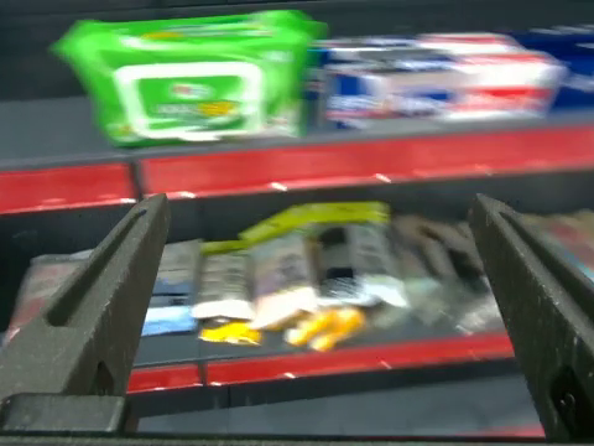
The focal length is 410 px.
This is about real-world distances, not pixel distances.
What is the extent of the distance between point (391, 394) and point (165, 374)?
575 mm

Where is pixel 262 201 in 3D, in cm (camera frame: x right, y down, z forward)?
(-7.1, -4.3, 81.7)

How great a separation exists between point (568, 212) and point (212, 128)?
917mm

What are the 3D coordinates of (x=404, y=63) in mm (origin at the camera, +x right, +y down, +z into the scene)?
(104, -156, 403)

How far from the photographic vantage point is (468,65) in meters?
0.401

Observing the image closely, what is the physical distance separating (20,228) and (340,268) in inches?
25.28

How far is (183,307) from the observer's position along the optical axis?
0.695 meters

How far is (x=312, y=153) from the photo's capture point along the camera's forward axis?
0.400 metres

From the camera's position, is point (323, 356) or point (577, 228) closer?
point (323, 356)

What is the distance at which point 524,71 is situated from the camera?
410 mm

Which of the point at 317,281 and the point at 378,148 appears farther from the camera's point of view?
the point at 317,281

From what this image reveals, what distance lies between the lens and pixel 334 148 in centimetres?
40.2

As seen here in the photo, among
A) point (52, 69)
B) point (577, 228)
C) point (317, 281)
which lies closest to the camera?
point (52, 69)

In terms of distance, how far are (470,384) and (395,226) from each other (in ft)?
1.596

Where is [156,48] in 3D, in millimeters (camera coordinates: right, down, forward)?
(-116, -142, 329)

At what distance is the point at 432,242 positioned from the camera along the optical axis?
80.3cm

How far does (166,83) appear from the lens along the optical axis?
0.343m

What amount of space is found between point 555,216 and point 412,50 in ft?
2.313

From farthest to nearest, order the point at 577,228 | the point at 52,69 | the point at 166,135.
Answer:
the point at 577,228 → the point at 52,69 → the point at 166,135

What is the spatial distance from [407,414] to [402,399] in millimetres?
34

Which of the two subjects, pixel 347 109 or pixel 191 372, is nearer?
pixel 347 109

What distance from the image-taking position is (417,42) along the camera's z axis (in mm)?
451

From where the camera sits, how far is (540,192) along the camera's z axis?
915 mm
